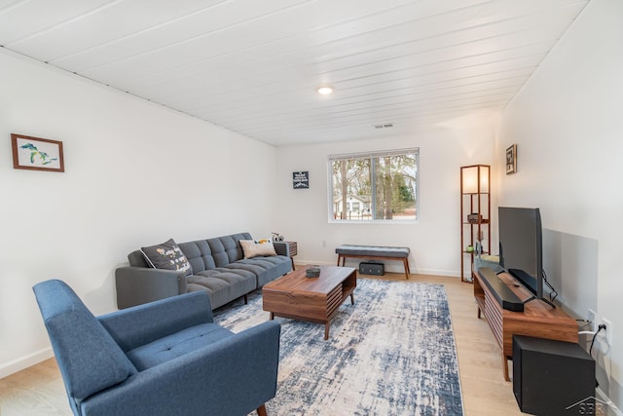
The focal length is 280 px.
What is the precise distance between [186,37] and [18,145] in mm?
1550

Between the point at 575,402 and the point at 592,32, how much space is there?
6.83ft

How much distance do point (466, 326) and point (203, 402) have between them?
8.19 feet

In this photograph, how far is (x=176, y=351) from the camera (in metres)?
1.50

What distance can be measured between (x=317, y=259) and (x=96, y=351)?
4.52 meters

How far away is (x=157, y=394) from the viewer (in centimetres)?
105

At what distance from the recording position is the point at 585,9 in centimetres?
166

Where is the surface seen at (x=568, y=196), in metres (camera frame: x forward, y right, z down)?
(1.96, 1.80, -0.08)

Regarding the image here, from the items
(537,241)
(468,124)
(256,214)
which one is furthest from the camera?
(256,214)

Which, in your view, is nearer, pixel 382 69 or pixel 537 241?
pixel 537 241

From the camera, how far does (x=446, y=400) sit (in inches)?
67.7

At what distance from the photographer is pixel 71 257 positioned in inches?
94.8

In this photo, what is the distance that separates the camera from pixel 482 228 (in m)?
4.29

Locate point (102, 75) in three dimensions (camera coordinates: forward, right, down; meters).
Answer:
(2.47, -1.85, -1.17)

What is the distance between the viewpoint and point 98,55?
6.97 ft

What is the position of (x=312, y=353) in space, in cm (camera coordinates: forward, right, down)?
(226, 1, 118)

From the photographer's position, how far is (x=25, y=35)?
187 cm

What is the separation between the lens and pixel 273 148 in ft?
18.3

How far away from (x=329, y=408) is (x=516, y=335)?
1.25m

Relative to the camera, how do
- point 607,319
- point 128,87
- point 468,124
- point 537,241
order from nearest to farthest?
1. point 607,319
2. point 537,241
3. point 128,87
4. point 468,124

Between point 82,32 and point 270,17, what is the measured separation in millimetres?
1264

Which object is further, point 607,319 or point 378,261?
point 378,261

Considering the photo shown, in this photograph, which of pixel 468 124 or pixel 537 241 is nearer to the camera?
pixel 537 241
